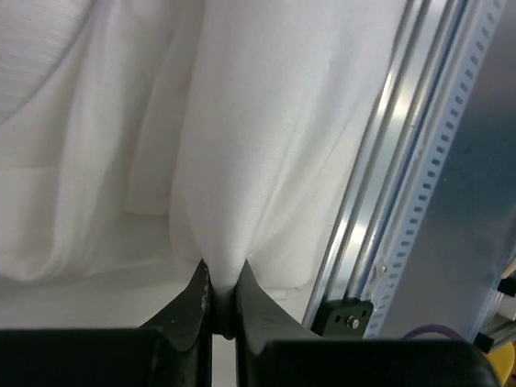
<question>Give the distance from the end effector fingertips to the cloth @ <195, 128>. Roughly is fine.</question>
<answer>2 in</answer>
